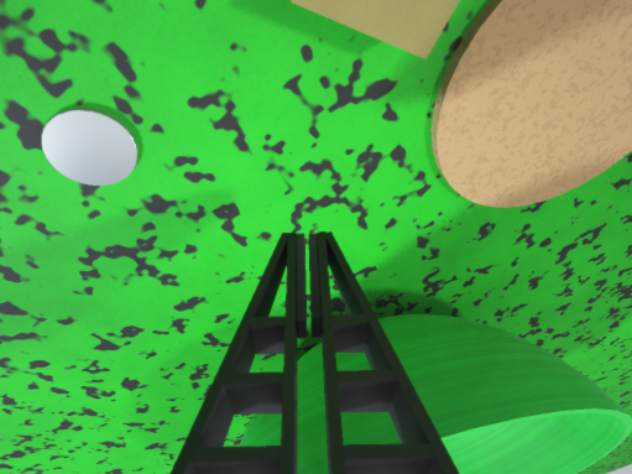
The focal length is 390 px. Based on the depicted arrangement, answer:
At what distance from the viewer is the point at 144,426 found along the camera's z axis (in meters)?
0.23

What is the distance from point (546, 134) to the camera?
140mm

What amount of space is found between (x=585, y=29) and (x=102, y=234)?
163 millimetres

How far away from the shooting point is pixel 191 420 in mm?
235

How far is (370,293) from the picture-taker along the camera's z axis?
18.9 cm

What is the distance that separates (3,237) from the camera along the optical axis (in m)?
0.12

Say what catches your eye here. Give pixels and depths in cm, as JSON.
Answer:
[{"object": "bowl", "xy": [458, 401], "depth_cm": 12.5}, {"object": "coaster", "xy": [569, 64], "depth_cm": 12.3}, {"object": "coin", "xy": [89, 146], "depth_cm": 10.5}]

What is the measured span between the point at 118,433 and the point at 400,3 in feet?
0.84

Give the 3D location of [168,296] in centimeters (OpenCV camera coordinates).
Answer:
(-6.0, 2.4, 15.7)

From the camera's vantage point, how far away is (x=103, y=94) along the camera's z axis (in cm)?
9.8

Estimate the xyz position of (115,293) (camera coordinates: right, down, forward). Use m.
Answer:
(-0.078, 0.022, 0.149)

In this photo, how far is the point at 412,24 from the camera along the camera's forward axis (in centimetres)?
8.7

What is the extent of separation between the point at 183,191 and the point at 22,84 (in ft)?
0.16

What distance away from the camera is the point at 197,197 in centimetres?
12.7
